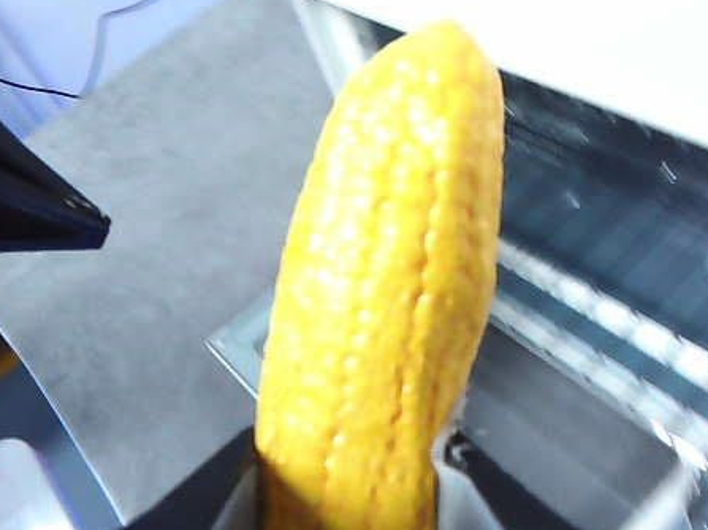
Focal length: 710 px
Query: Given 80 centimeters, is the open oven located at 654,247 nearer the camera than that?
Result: Yes.
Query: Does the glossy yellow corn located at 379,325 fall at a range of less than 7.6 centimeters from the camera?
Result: No.
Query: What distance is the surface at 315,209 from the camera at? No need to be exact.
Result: Its depth is about 12 centimeters.
